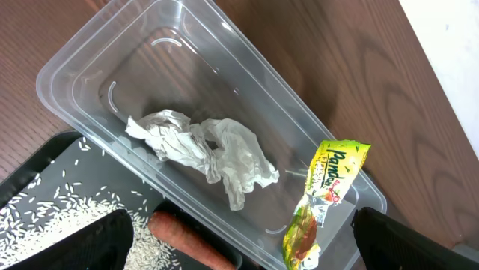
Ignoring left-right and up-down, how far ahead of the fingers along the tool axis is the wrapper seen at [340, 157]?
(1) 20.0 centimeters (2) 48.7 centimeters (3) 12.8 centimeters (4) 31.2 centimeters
(3) 12.8 centimeters
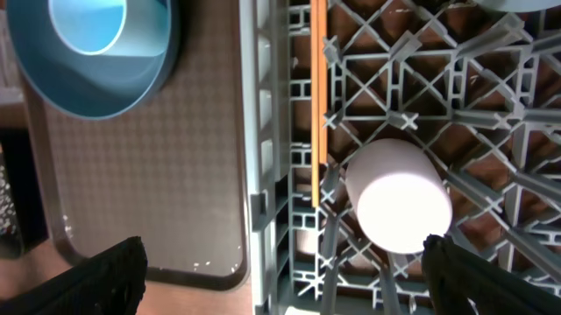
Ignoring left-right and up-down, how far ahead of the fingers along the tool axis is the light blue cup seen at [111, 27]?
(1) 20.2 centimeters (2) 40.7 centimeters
(1) 20.2 centimeters
